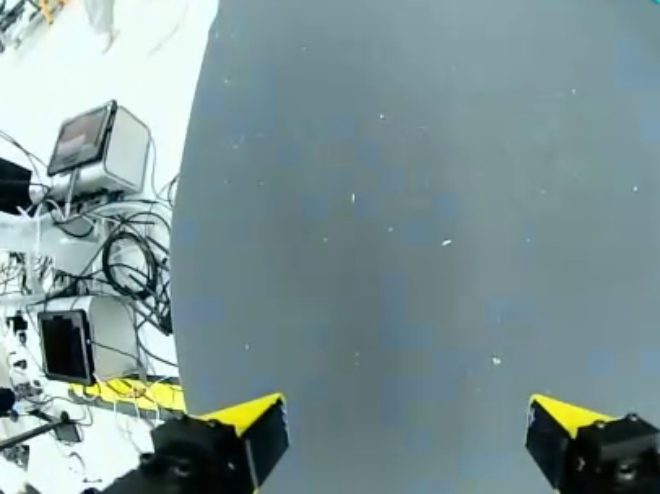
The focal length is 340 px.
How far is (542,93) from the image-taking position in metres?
0.25

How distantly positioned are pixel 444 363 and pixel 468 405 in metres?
0.04

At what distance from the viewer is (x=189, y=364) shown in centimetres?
24.8

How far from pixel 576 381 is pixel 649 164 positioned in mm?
239

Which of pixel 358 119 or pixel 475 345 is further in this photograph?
pixel 358 119

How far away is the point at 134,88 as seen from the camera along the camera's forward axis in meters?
1.11

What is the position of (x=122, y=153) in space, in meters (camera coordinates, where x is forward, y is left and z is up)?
(0.870, 0.639, 0.284)

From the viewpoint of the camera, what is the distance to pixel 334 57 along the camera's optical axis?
0.891 ft

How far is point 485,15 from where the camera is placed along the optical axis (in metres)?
0.27

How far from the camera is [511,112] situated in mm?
249

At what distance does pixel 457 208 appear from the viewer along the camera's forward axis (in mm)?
242

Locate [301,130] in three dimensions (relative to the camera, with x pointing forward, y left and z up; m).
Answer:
(0.263, 0.025, 0.092)

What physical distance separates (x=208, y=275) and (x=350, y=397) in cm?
14.1

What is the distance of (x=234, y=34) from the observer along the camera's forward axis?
0.29m

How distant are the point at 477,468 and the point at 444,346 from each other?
11.1 centimetres

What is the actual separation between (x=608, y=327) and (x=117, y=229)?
1190mm

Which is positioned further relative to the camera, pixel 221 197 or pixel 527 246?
pixel 221 197

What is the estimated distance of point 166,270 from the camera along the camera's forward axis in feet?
3.06

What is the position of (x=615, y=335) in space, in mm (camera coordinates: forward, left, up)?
(212, -243, -75)

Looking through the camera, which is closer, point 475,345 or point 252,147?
point 475,345

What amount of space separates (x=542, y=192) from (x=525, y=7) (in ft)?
0.77
